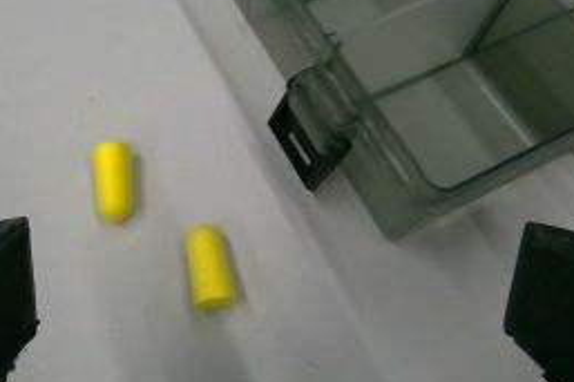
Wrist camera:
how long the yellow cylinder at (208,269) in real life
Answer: 2.5 cm
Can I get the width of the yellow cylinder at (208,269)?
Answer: 1.1 cm
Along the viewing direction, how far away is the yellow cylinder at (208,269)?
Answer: 13.8 cm
